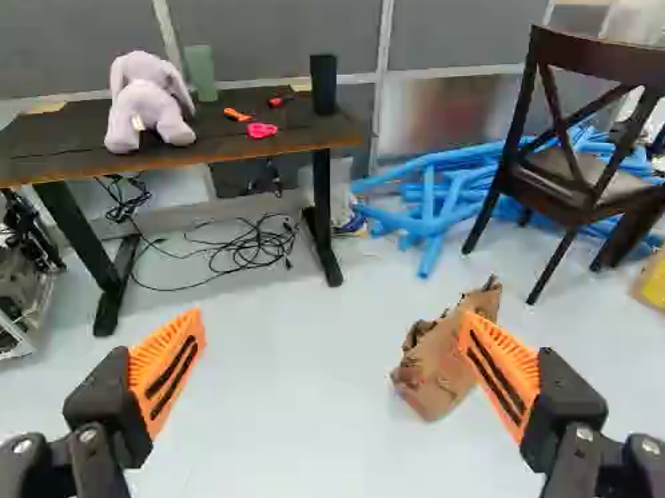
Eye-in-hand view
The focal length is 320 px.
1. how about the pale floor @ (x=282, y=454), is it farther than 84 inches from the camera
no
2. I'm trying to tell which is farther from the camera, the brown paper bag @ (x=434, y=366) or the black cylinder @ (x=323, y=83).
black cylinder
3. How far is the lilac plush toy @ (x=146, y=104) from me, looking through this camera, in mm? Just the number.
836
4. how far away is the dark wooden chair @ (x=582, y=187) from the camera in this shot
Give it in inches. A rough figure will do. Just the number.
40
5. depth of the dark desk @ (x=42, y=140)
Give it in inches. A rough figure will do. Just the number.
37
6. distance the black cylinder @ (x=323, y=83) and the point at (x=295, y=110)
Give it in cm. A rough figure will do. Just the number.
14
